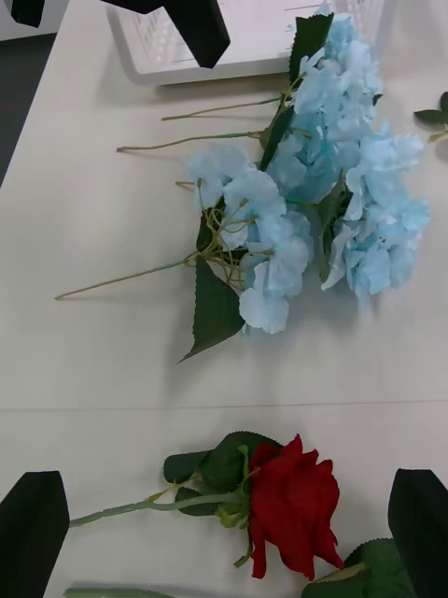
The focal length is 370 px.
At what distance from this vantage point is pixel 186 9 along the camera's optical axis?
20.6 cm

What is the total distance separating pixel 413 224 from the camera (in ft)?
0.991

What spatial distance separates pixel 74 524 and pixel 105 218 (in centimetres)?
33.1

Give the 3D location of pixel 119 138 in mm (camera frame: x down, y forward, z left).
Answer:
(-233, 526, 144)

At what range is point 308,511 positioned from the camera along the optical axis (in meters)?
0.233

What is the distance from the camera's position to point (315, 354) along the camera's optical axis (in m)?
0.344

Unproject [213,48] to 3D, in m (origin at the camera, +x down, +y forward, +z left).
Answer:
(-0.146, 0.210, 0.003)

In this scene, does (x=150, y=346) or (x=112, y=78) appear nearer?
(x=150, y=346)

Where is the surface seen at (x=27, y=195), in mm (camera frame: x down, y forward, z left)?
(-144, 501, 264)

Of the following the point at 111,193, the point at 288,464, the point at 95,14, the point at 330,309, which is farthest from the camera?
the point at 95,14

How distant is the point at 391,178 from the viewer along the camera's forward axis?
0.957 ft

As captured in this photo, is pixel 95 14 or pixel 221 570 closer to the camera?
pixel 221 570

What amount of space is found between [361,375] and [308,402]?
54mm

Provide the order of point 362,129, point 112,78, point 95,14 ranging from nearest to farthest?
point 362,129 < point 112,78 < point 95,14

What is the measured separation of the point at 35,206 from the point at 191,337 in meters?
0.296

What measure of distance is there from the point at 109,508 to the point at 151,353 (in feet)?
0.455

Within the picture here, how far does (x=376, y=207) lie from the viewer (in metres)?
0.298

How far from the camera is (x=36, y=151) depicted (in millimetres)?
541

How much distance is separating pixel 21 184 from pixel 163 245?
0.250 m

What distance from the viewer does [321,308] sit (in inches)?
14.35

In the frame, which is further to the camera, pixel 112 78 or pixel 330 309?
pixel 112 78

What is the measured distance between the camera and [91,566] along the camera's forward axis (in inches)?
11.50

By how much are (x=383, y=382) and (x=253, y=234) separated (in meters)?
0.175
